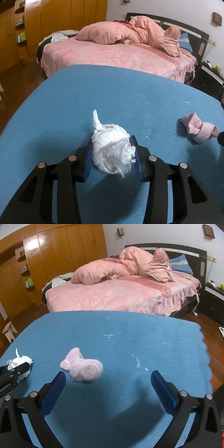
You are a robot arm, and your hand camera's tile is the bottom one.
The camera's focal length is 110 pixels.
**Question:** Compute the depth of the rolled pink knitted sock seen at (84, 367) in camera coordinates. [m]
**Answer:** 0.13 m.

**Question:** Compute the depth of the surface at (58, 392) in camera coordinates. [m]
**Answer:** 0.08 m.

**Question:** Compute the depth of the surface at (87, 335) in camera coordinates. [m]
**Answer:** 0.24 m.

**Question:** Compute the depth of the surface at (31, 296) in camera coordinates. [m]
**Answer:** 2.21 m.

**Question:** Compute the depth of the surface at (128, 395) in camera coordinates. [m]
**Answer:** 0.13 m.

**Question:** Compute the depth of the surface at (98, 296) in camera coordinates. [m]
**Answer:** 0.55 m.

